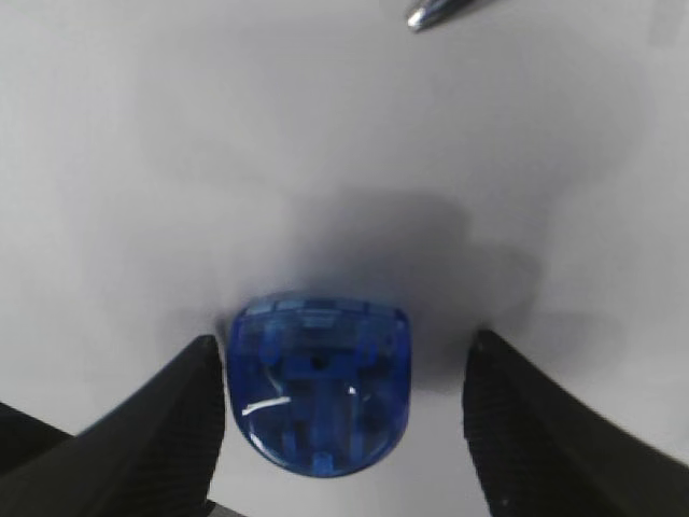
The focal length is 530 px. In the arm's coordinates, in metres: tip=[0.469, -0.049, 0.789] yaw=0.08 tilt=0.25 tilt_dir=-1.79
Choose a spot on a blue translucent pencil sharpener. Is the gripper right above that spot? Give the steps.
Blue translucent pencil sharpener: at (319, 366)
Spot straight below the gripper: (341, 349)
Offset right in the picture ≈ -0.003 m
Offset up in the picture ≈ 0.009 m (as if seen from straight overhead; perspective puts the point's pixel below the landing spot)
Picture right, in the arm's axes = (cos(yaw), sin(yaw)) = (cos(0.08), sin(0.08)) = (0.997, 0.080)
Picture up, in the arm's axes = (-sin(yaw), cos(yaw)) = (-0.080, 0.997)
Move = offset right × picture right + offset up × picture up = -0.003 × (0.997, 0.080) + 0.009 × (-0.080, 0.997) = (-0.004, 0.009) m
Goal = tip + move = (0.469, -0.049) + (-0.004, 0.009) = (0.465, -0.040) m
Length of the move = √((-0.004)² + 0.009²) = 0.010 m
Lined up (within 0.02 m)? 0.010 < 0.02, so yes
